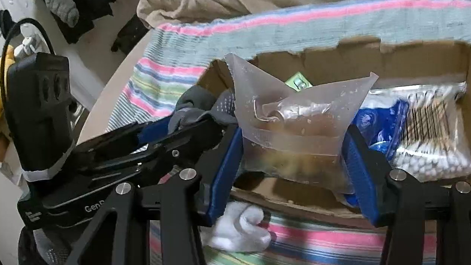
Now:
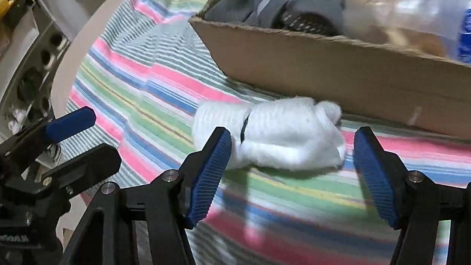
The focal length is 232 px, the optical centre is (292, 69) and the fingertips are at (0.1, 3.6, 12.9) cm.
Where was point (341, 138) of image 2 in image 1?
[265, 232]
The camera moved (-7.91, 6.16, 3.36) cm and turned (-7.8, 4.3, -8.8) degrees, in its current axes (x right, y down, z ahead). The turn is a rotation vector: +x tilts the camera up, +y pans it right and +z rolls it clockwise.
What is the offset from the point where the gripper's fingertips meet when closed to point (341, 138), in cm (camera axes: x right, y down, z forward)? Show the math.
Same point in image 1: (265, 232)
Lens distortion: too large to triangulate
Estimated depth ≈ 12.4 cm
Right of the camera ≈ 2.8 cm
Down from the camera ≈ 3.9 cm
From the fingertips = (right, down, depth) - fingertips = (2.8, 3.9, 12.4) - (0.1, 3.6, 12.9) = (2.7, 0.3, -0.5) cm
Between the fingers? maybe
